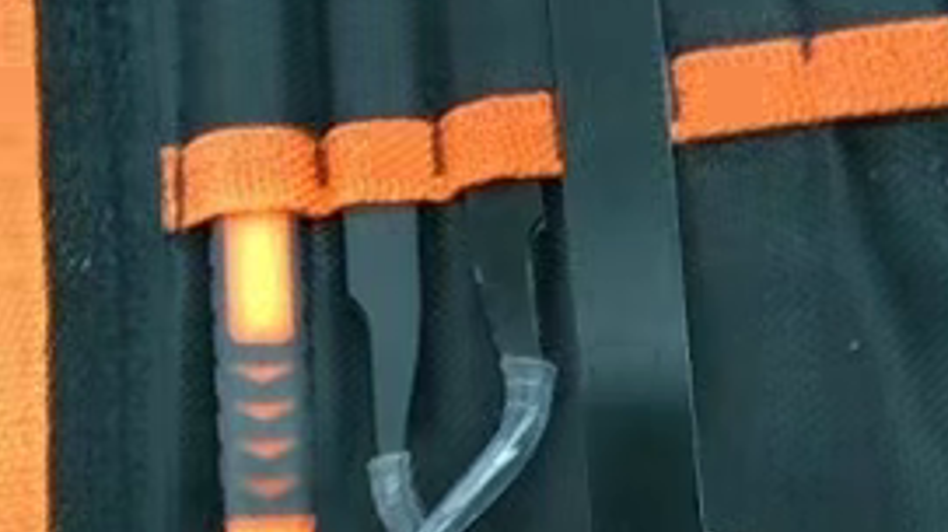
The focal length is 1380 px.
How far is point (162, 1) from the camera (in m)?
0.169
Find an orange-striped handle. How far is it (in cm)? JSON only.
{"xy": [253, 246], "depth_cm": 16.1}
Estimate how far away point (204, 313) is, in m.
0.163
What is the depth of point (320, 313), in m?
0.162
